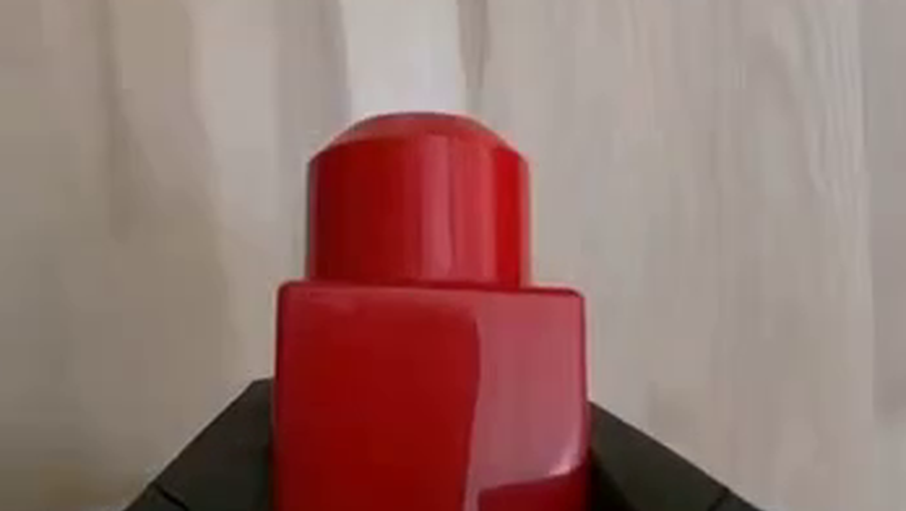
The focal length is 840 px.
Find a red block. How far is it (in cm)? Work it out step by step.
Pixel: (430, 353)
Endpoints: (274, 398), (584, 398)
Apparent size = 584 - 274 = 310 px
Real size ~ 2.9 cm
Depth = focal length * real size / apparent size = 840 * 2.9 / 310 = 7.9 cm
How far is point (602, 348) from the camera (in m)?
0.280
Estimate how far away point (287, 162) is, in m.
0.258
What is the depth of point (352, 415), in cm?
7.6
